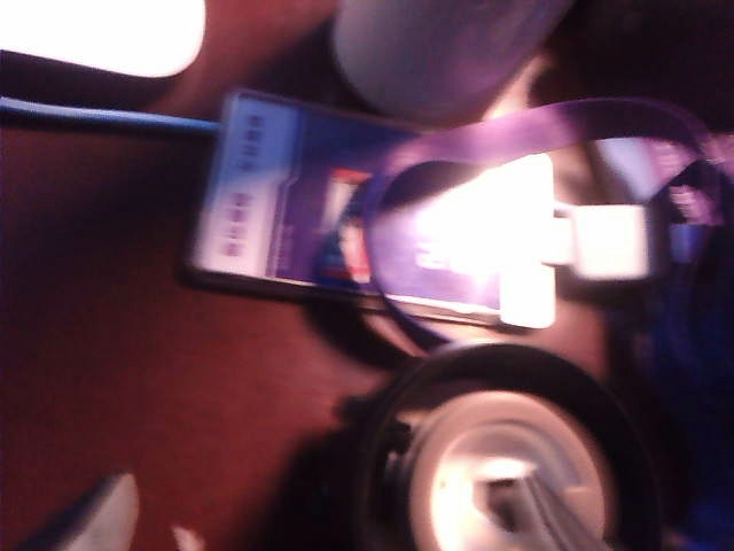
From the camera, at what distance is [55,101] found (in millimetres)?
144

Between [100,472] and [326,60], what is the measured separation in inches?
5.41

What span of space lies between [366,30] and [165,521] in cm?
13.9

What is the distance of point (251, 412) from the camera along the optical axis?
0.13 metres

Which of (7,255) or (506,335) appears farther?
(506,335)

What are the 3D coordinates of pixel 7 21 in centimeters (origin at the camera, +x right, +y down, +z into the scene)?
(-9.8, -6.7, 13.8)

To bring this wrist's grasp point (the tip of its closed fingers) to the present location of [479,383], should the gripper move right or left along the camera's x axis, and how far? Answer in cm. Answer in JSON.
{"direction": "right", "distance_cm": 3.2}

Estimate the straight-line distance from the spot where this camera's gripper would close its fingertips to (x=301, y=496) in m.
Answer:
0.04

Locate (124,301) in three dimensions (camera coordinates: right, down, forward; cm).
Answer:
(-6.3, 0.7, 13.3)

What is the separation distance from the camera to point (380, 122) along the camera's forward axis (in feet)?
0.54

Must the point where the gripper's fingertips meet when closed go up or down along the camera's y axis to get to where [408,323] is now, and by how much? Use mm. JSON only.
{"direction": "up", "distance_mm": 23}

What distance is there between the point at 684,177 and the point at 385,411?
133 mm

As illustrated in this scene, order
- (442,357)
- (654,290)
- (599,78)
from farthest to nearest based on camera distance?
(599,78) > (654,290) > (442,357)

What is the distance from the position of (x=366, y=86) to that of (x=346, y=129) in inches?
0.68

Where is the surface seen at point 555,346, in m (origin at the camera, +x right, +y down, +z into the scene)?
(0.056, 0.022, 0.160)

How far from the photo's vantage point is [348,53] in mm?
165

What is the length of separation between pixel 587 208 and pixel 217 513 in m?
0.14

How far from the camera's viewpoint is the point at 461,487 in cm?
10.2

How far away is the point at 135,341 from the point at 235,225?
39 mm

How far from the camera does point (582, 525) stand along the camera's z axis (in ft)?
0.28

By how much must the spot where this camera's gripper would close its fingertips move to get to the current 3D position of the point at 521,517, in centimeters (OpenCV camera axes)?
(3.6, 0.8, 0.2)

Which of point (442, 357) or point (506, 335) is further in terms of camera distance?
point (506, 335)

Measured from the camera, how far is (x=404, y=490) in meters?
0.10

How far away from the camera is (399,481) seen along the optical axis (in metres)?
0.10

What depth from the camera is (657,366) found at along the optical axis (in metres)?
0.16

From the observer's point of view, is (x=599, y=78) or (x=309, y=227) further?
(x=599, y=78)

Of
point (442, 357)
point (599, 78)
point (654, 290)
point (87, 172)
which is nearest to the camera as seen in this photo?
point (442, 357)
